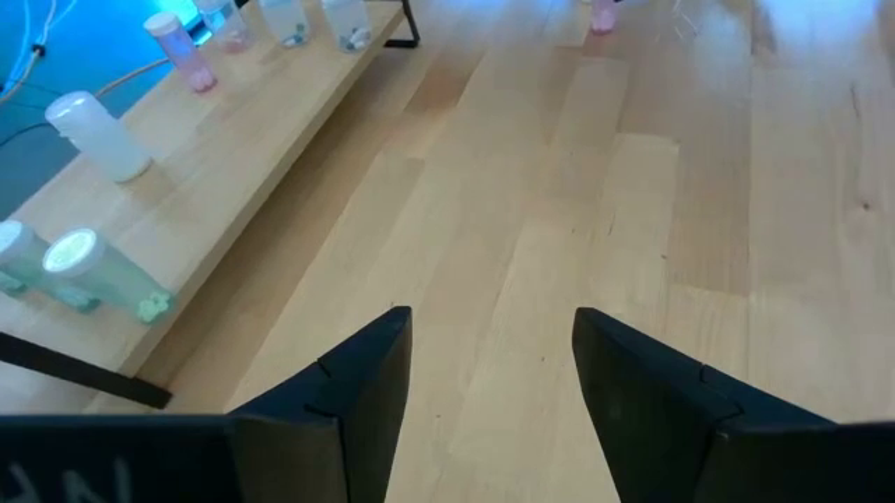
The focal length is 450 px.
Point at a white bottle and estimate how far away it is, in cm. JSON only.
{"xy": [79, 118], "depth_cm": 31.3}
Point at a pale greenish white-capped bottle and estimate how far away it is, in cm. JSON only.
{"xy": [81, 260], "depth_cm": 22.0}
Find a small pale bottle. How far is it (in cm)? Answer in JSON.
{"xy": [162, 25], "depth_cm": 35.7}
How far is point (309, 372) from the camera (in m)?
0.07
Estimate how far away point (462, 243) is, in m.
0.32
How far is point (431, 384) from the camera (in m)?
0.26
